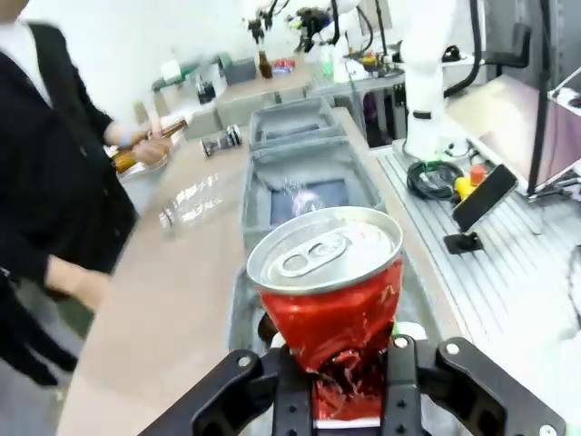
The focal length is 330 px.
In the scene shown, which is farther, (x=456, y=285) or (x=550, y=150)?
(x=550, y=150)

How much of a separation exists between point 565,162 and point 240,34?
10.389 ft

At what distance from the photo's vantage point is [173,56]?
2051 millimetres

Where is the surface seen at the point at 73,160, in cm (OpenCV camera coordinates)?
(-49.4, -14.3, 62.3)

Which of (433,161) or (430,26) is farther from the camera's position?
(433,161)

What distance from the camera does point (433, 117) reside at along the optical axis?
848mm

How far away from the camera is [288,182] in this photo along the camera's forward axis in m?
0.708

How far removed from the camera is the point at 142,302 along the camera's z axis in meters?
0.532

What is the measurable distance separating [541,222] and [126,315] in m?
0.919

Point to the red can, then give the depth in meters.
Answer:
[329,300], 0.087 meters

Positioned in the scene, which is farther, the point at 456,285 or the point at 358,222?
the point at 456,285

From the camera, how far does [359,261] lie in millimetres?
96

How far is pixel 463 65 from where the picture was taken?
1642mm

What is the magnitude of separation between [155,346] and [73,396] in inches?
6.93

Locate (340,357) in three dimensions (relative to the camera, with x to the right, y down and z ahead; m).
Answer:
(0.015, 0.040, 0.093)

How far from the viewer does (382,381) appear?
3.76 inches

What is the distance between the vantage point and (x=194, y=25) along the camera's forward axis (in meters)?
2.829

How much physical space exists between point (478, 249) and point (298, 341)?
67.7 centimetres
